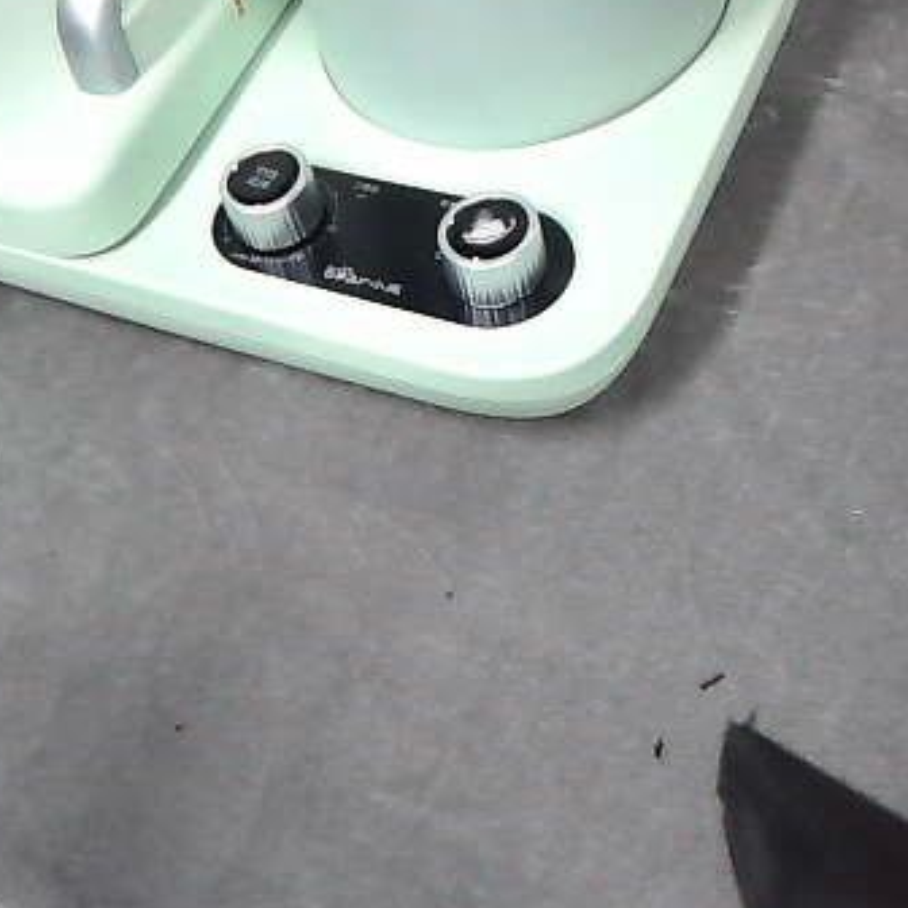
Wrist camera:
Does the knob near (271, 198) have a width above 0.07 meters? no
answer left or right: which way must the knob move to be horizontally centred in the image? right
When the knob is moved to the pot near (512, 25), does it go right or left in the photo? right
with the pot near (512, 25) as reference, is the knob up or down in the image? down
